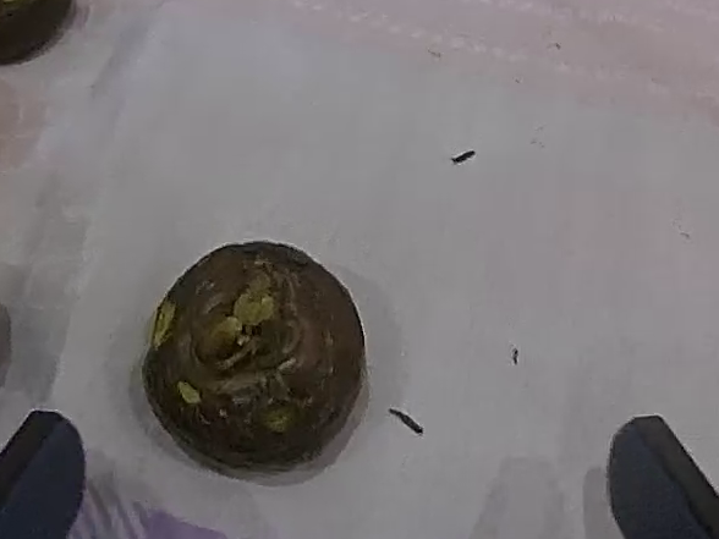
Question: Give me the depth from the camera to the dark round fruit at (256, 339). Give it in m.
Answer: ~0.125 meters

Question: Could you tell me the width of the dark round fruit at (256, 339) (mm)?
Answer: ~39 millimeters

